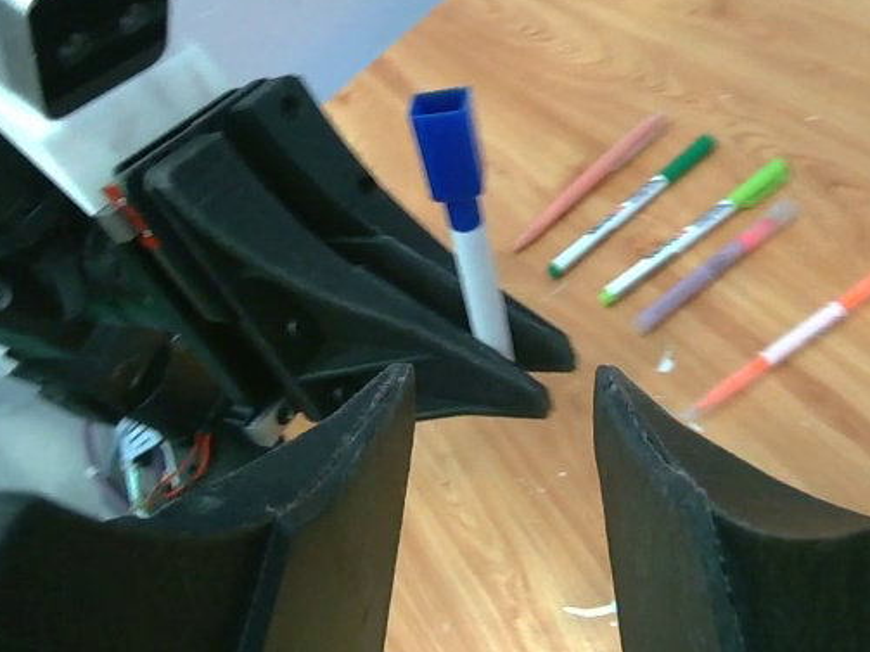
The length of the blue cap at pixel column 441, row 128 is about 0.03 m.
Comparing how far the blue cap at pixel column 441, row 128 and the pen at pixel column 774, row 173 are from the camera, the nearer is the blue cap.
